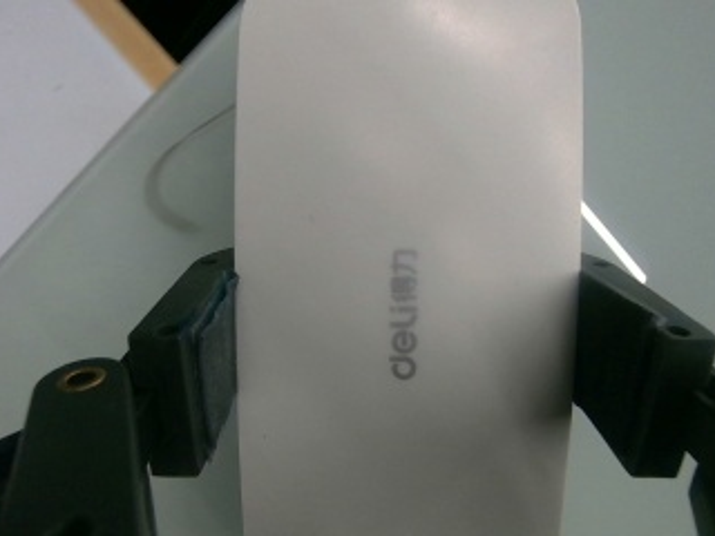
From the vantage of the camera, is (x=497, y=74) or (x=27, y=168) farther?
(x=27, y=168)

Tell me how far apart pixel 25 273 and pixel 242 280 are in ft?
0.233

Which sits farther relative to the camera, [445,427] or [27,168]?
[27,168]

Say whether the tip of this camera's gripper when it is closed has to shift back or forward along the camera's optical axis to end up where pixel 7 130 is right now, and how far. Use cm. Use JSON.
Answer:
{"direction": "forward", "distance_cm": 14.7}

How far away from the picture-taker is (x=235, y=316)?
8.8 centimetres

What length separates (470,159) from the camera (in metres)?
0.086

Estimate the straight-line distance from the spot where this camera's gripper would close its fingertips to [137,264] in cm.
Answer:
6.4

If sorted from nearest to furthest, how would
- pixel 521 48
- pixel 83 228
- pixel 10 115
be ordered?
1. pixel 521 48
2. pixel 83 228
3. pixel 10 115

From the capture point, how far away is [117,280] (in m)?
0.120

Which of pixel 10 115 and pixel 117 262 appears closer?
pixel 117 262

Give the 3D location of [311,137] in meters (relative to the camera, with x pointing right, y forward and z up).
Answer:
(-0.008, 0.086, 0.023)

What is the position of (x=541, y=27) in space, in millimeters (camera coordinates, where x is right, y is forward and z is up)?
(33, 86, 43)

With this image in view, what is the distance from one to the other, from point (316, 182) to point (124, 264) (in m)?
0.062

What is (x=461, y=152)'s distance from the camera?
0.086 m

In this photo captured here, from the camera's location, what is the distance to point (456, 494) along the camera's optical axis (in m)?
0.089

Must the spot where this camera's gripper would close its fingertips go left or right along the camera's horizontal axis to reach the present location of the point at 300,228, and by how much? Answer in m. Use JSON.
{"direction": "left", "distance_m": 0.019}

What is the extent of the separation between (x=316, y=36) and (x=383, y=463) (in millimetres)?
78

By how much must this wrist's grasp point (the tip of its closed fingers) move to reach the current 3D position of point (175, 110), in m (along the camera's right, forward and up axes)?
(-0.054, 0.006, 0.045)

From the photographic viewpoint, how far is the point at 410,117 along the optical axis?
8.6 cm

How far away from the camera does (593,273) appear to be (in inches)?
3.39

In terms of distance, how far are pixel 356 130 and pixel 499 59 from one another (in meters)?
0.028

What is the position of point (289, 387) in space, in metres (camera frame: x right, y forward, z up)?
(-0.012, 0.088, -0.022)

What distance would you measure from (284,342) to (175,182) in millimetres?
56

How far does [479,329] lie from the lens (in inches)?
3.41

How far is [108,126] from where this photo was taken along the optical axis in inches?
12.58

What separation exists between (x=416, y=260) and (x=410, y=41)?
0.128 ft

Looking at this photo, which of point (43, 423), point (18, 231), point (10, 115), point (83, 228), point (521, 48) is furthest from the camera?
point (10, 115)
